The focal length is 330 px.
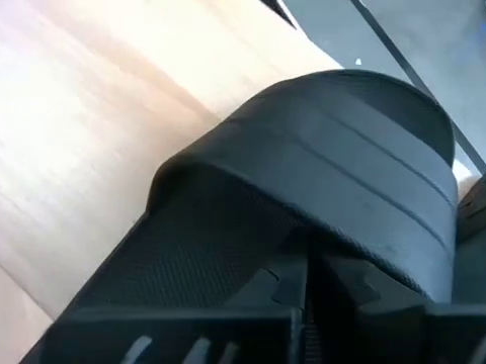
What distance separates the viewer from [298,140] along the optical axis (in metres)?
0.113

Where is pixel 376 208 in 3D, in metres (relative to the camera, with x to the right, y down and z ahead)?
(0.041, 0.008, 0.096)

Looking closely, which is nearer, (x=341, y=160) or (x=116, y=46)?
(x=341, y=160)

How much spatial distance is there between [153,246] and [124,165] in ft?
0.183

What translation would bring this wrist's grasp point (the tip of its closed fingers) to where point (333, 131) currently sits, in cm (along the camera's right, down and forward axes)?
(1.1, -3.8, 1.1)

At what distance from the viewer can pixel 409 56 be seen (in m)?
1.773

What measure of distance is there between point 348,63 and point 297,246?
1783mm

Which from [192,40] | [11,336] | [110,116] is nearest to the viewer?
[110,116]

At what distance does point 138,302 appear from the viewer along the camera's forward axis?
0.332 ft

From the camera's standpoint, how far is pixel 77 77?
0.550 ft

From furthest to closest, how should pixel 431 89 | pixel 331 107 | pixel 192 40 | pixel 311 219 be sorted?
pixel 431 89 > pixel 192 40 > pixel 331 107 > pixel 311 219

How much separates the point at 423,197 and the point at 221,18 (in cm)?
16.4

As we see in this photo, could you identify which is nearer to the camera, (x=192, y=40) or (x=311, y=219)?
(x=311, y=219)

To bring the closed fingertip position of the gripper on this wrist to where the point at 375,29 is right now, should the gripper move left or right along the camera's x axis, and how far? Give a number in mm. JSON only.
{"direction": "right", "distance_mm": 748}

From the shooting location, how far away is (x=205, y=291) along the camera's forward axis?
102 mm

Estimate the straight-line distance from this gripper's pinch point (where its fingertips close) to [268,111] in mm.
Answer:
51

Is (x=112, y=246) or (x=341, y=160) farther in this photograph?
(x=112, y=246)

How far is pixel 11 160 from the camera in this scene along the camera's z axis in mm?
145

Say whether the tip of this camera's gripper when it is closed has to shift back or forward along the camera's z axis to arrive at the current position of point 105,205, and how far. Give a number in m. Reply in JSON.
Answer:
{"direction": "forward", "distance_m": 0.036}

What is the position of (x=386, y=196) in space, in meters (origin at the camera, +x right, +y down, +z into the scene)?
(0.046, 0.005, 0.100)

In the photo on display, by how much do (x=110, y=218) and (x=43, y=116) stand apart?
2.30 inches

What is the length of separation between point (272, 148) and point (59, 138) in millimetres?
100

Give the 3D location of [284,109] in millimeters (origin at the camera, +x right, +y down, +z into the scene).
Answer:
(16, -28, 126)

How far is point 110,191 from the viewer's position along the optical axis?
0.146 meters

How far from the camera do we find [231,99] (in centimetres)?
17.9

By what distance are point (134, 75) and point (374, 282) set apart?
15.6 centimetres

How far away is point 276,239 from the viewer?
0.105 m
